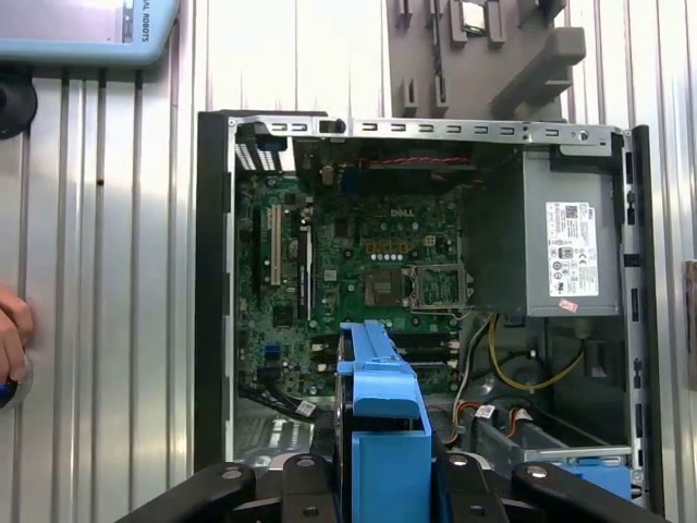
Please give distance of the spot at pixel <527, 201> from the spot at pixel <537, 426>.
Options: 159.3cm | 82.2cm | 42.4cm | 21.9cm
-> 21.9cm
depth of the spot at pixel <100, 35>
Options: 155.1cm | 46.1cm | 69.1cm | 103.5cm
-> 46.1cm
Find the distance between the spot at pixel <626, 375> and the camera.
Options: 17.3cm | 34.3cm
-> 34.3cm
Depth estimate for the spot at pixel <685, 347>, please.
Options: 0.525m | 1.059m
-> 0.525m
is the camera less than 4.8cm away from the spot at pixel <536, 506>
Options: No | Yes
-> No
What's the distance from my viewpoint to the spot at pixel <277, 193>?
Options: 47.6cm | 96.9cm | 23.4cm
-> 47.6cm
